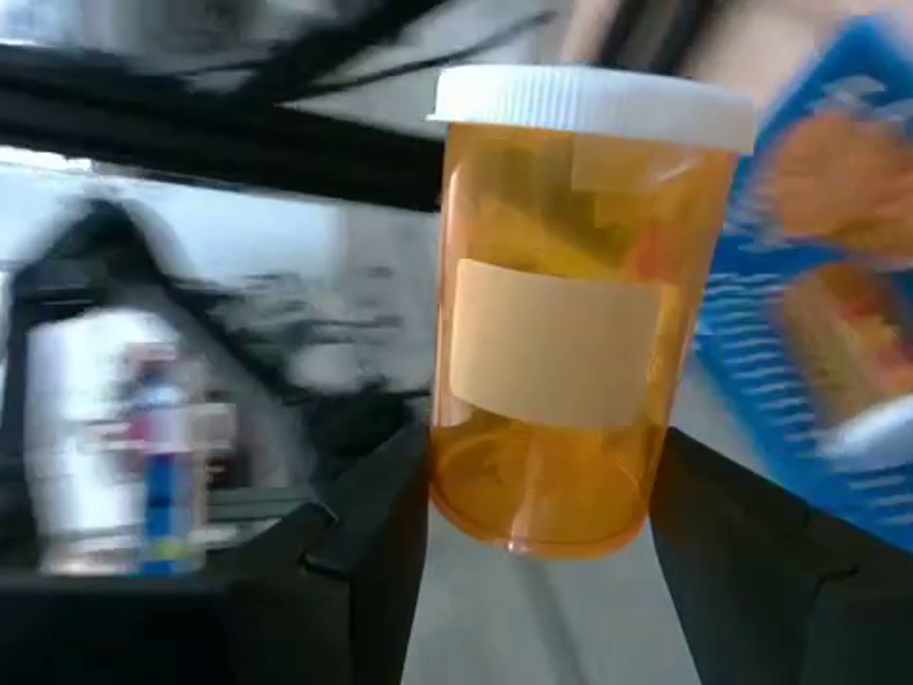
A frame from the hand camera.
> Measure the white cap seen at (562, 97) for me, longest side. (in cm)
3.9 cm.
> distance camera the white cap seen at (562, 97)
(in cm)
7.0 cm.
